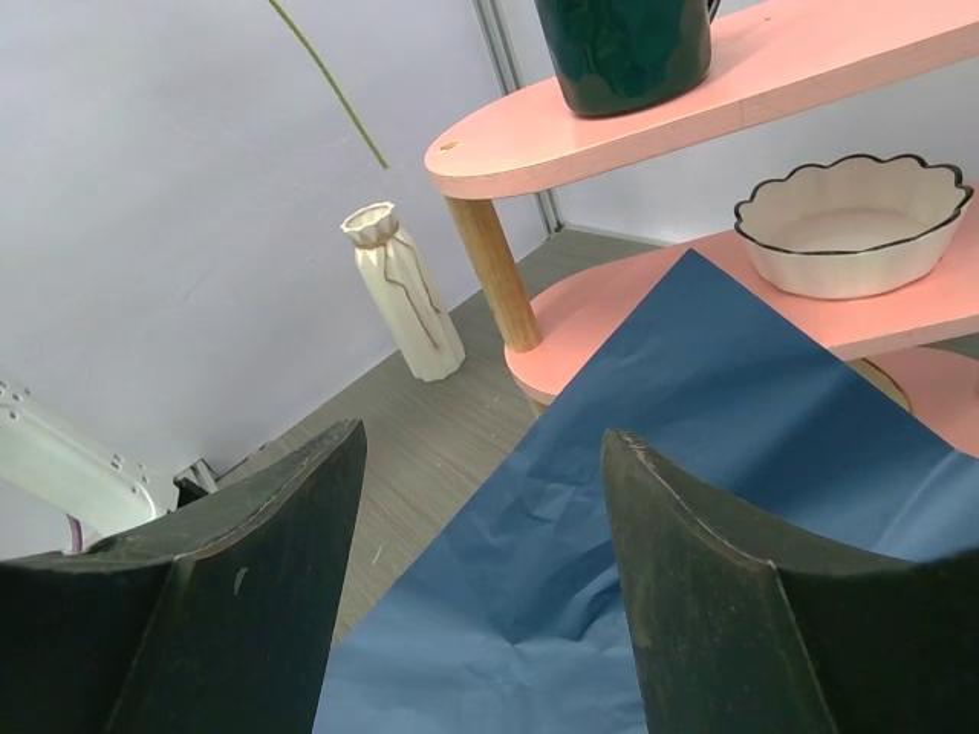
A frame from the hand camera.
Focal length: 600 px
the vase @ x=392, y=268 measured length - 24cm
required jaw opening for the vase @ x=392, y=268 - 8cm
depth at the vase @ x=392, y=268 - 73cm
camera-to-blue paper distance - 49cm
